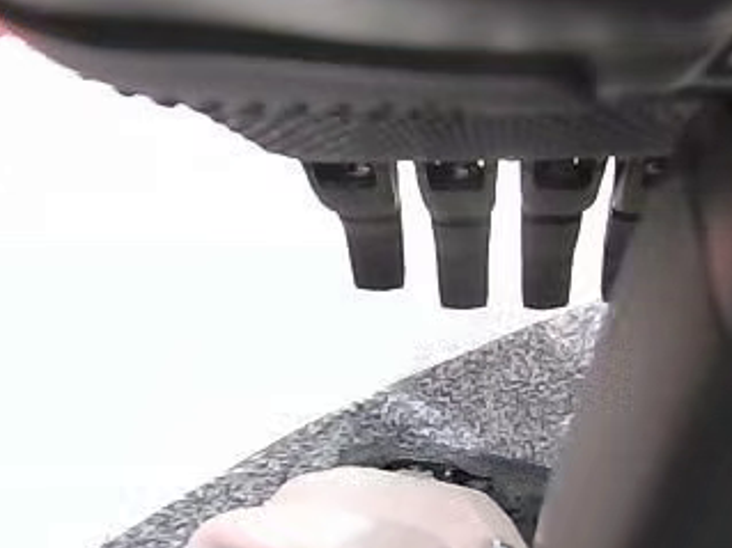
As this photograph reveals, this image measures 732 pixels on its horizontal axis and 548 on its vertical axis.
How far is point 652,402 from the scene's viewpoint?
67mm

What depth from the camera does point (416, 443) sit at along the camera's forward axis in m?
0.501

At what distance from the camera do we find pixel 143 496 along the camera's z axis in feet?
1.706

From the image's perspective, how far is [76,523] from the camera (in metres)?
0.521

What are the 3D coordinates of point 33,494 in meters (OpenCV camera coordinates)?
(-0.224, 0.155, 0.531)

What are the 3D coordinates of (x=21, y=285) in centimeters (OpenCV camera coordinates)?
(-24.5, 1.1, 57.9)

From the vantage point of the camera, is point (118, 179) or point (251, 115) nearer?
point (251, 115)

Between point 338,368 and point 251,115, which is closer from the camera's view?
point 251,115

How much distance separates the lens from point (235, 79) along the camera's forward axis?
72 millimetres

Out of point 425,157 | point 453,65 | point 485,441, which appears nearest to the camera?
point 453,65

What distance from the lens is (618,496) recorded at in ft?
0.242

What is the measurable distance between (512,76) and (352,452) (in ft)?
1.537

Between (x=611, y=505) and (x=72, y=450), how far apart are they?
1.720 feet

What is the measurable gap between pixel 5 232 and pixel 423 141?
57.3cm

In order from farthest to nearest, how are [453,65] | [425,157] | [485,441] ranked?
[485,441]
[425,157]
[453,65]

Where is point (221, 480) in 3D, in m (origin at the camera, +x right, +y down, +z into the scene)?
(-0.099, 0.148, 0.516)

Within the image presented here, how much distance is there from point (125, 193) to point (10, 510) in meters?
0.239

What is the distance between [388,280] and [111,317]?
42.6 centimetres

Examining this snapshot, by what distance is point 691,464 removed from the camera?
6.2 cm

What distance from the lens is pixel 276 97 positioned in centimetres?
7.7

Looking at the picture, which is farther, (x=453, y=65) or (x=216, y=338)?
(x=216, y=338)

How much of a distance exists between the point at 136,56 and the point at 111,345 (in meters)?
0.516

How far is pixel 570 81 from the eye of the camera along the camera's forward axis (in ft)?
0.203
